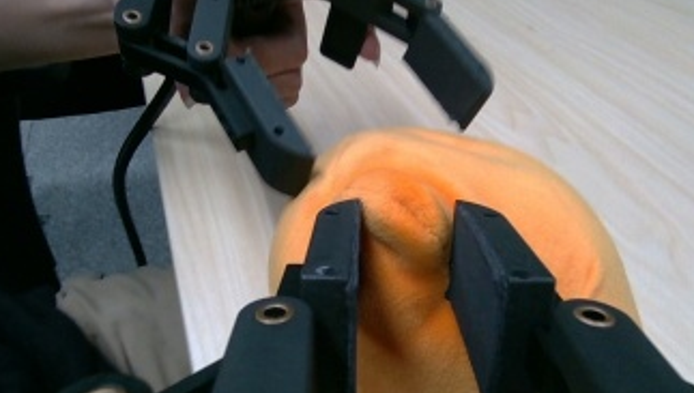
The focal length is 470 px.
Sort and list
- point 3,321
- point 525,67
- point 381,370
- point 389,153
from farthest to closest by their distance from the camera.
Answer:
point 525,67
point 3,321
point 389,153
point 381,370

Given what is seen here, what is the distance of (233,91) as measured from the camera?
14.0 cm

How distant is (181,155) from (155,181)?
1133 millimetres

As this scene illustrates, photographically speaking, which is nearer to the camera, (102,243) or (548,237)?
(548,237)

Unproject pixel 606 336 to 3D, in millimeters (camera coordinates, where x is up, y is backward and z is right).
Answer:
(-19, -60, 34)

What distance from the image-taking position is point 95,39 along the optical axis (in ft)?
0.859

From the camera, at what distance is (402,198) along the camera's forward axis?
0.326ft

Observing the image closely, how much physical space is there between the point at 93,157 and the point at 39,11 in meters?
1.394

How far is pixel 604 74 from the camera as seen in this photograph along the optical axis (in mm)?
367

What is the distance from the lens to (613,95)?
0.345 meters

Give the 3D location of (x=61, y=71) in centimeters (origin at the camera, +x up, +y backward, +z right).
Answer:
(10.0, -38.0, -22.9)

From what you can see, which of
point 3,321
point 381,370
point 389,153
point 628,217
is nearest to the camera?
point 381,370

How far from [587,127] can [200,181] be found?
0.265 m

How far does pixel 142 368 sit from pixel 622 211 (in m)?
0.322

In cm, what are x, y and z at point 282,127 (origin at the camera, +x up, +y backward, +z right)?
(2.0, -13.5, -1.8)

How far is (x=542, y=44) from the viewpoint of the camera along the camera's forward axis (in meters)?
0.410

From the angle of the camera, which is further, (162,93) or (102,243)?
(102,243)

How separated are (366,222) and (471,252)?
2.3 cm

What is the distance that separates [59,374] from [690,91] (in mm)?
481

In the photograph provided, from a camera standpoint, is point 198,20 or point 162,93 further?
point 162,93

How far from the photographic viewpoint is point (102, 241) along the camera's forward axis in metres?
1.224

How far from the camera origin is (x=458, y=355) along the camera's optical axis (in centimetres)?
9.2

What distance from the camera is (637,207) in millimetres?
262
